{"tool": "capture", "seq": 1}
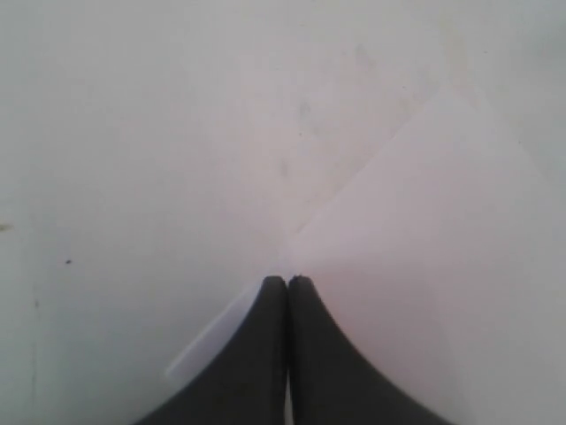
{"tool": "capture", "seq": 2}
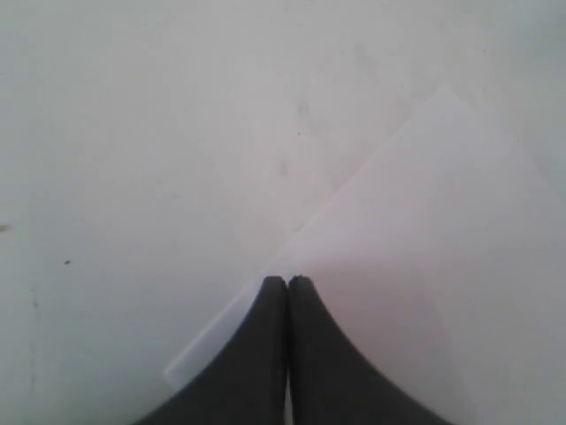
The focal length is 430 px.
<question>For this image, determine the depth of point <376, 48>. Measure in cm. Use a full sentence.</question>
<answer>By my estimate, point <376, 48> is 21.2 cm from the camera.</answer>
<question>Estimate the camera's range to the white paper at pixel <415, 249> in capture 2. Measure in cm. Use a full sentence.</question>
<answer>From where the picture was taken, the white paper at pixel <415, 249> in capture 2 is about 17.4 cm away.</answer>
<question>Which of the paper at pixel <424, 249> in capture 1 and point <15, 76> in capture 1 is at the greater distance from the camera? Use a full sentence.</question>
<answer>Of the paper at pixel <424, 249> in capture 1 and point <15, 76> in capture 1, the one farther from the camera is the paper at pixel <424, 249> in capture 1.</answer>
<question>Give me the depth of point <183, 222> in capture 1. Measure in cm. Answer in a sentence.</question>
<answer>The distance from the camera to point <183, 222> in capture 1 comes out to 12.7 cm.</answer>
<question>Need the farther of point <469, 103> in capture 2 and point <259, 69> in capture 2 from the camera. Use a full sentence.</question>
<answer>Measured from the camera, the farther of point <469, 103> in capture 2 and point <259, 69> in capture 2 is point <469, 103> in capture 2.</answer>
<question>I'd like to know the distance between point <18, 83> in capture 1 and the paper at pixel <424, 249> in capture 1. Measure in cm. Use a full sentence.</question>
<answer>As the crow flies, point <18, 83> in capture 1 to the paper at pixel <424, 249> in capture 1 is 15.1 cm.</answer>
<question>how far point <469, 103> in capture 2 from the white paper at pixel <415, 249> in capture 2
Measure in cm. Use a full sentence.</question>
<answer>From point <469, 103> in capture 2 to the white paper at pixel <415, 249> in capture 2 it is 10.7 cm.</answer>
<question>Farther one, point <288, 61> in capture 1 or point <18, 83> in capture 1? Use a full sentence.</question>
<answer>For point <288, 61> in capture 1 versus point <18, 83> in capture 1, the deeper object is point <288, 61> in capture 1.</answer>
